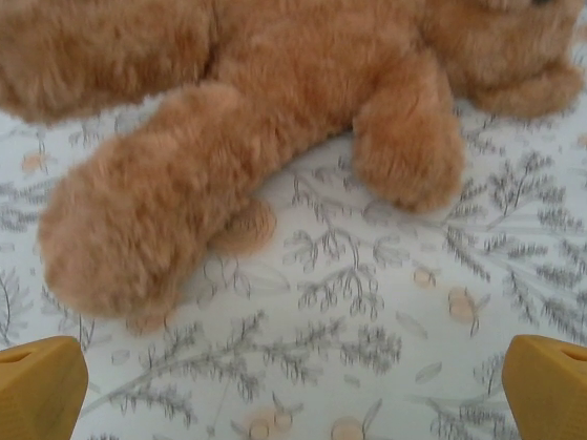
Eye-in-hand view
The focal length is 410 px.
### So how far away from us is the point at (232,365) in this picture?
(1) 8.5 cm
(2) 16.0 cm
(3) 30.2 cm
2

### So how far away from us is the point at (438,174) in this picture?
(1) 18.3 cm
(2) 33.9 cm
1

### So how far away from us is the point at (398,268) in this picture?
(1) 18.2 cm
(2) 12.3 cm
1

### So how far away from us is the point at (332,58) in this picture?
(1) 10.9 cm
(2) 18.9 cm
2

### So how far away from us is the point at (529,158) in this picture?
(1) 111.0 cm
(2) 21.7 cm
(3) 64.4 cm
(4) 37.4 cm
2

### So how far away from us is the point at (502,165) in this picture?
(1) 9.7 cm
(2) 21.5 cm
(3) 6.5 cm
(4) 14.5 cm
2

